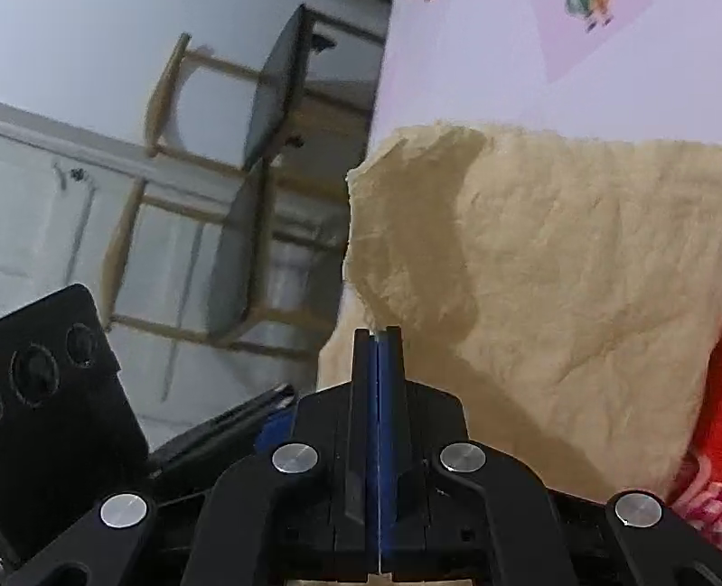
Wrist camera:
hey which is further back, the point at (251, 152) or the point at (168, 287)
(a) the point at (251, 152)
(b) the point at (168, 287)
b
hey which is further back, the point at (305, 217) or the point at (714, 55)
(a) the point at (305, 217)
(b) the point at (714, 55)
a
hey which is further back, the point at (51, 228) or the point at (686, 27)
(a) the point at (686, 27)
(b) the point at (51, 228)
b
